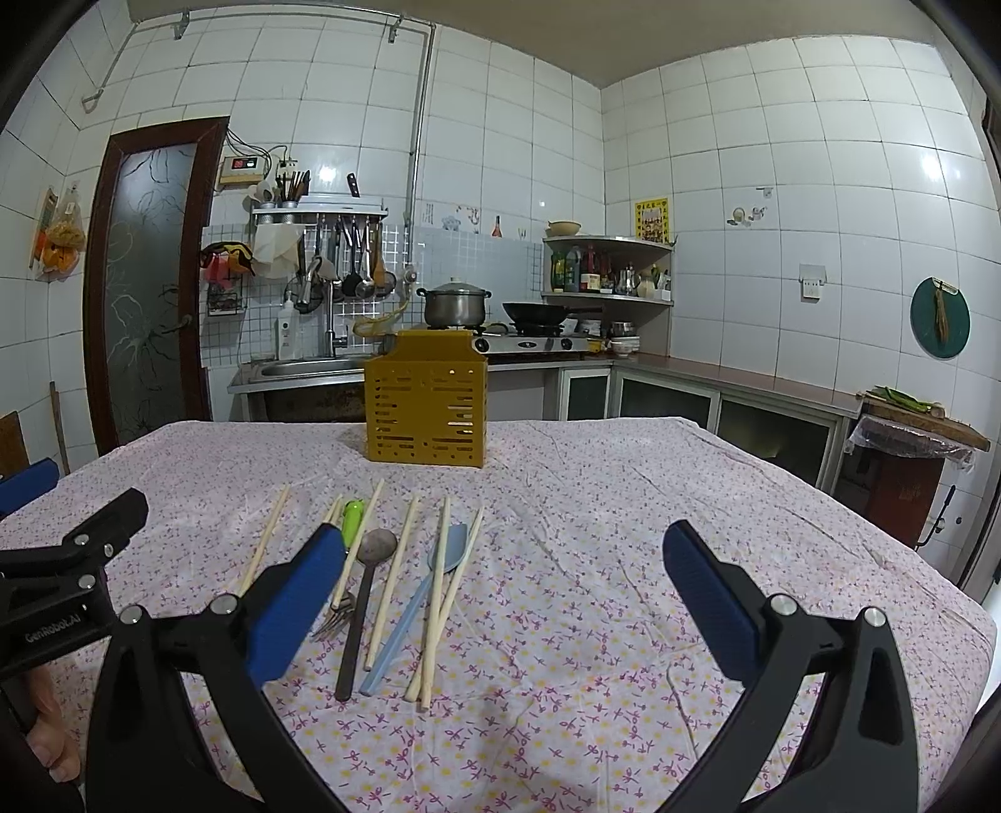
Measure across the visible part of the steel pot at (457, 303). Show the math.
Actual span: about 23.6 cm
Opposite edges: (425, 303), (484, 304)
Span in pixels = sqrt((484 - 425)^2 + (304 - 303)^2) = 59 px
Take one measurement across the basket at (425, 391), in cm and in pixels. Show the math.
Actual span: about 15.4 cm
Opposite edges: (365, 396), (485, 398)
Span in pixels = sqrt((485 - 365)^2 + (398 - 396)^2) = 120 px
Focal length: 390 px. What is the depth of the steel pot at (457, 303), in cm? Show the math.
Distance = focal length * actual span / span in pixels = 390 * 23.6 / 59 = 156.0 cm
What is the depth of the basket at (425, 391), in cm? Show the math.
Distance = focal length * actual span / span in pixels = 390 * 15.4 / 120 = 50.0 cm
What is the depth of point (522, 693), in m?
0.164
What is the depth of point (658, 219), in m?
1.971
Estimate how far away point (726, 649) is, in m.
0.062
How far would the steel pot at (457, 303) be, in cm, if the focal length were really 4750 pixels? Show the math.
Distance = focal length * actual span / span in pixels = 4750 * 23.6 / 59 = 1900.0 cm
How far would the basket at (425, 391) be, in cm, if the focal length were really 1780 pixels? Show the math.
Distance = focal length * actual span / span in pixels = 1780 * 15.4 / 120 = 228.4 cm
